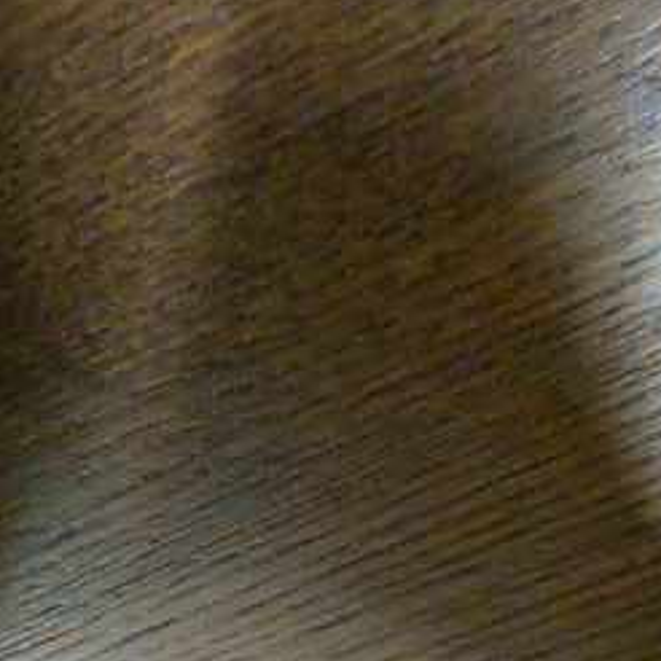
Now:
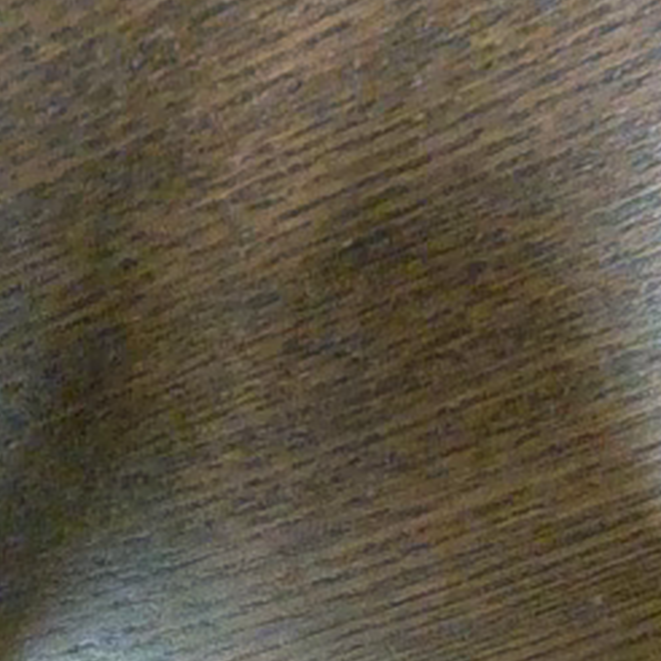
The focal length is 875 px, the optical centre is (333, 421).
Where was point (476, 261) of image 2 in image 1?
out of view
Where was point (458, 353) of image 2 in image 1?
out of view
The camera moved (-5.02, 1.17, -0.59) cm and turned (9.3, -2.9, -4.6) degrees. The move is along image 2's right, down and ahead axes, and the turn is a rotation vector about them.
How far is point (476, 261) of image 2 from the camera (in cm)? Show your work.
In image 1: out of view, so can't triangulate
Estimated depth ≈ 8.1 cm
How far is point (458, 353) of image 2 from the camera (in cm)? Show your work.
In image 1: out of view, so can't triangulate
Estimated depth ≈ 8.4 cm
